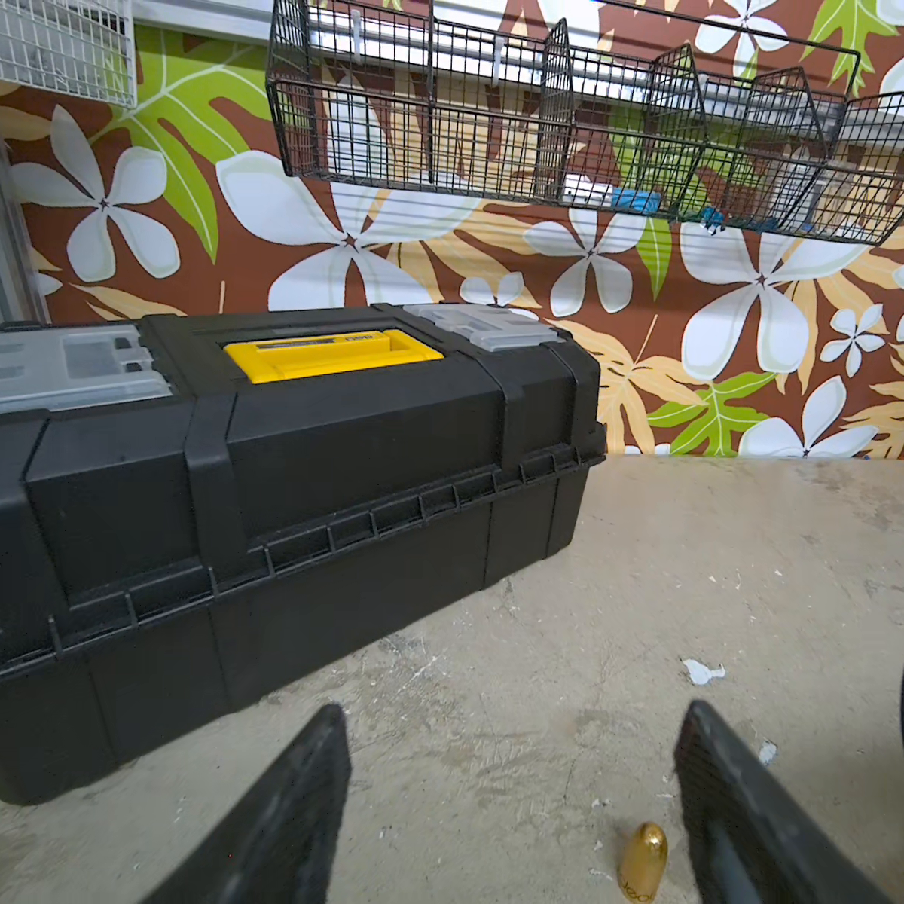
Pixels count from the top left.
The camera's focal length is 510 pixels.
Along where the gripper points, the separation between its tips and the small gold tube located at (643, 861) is 6.4 cm.
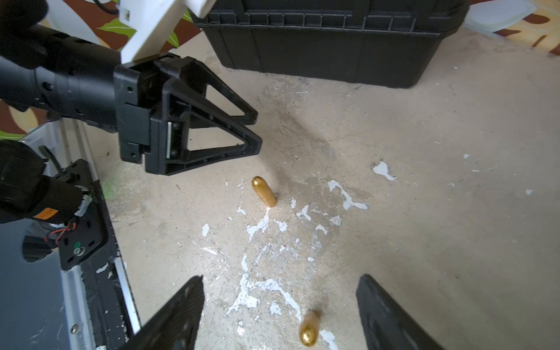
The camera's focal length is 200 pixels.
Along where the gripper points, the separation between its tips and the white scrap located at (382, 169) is 19.7 cm.
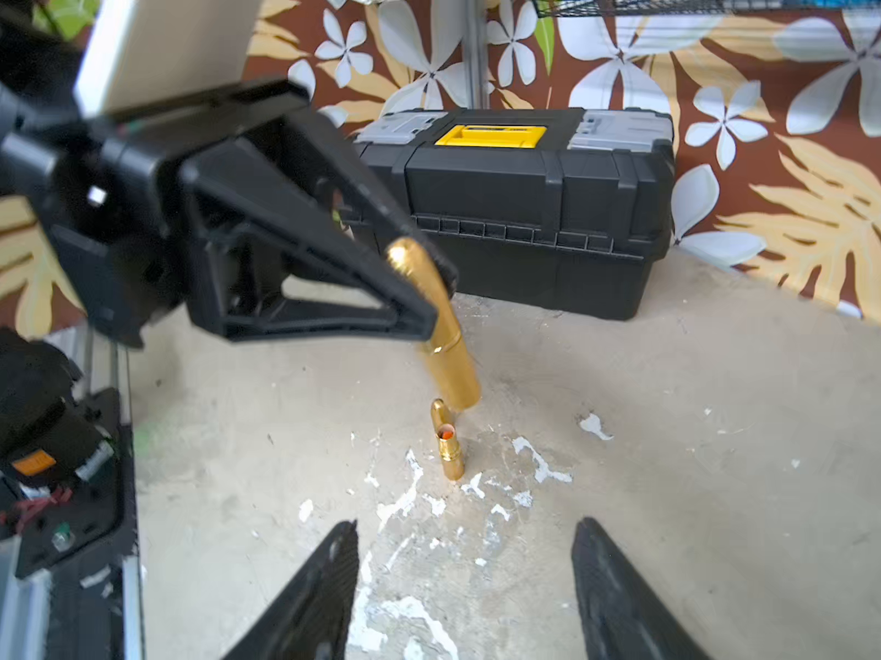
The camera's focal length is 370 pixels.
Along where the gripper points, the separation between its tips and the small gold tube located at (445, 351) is 6.3 cm.
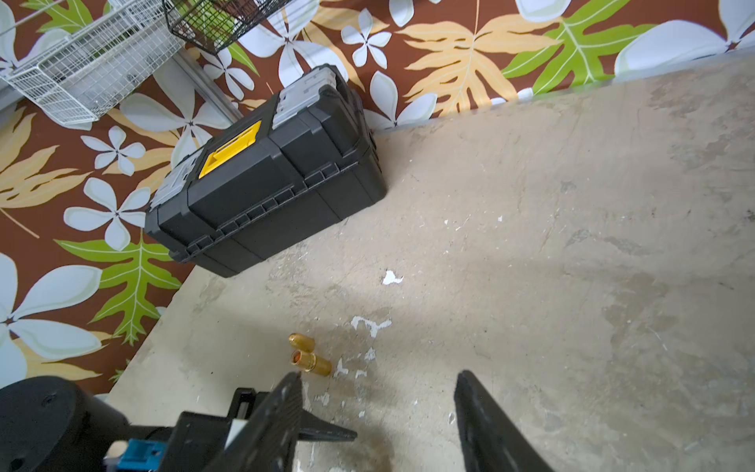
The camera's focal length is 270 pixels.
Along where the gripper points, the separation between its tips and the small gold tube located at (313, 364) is 15.7 cm.
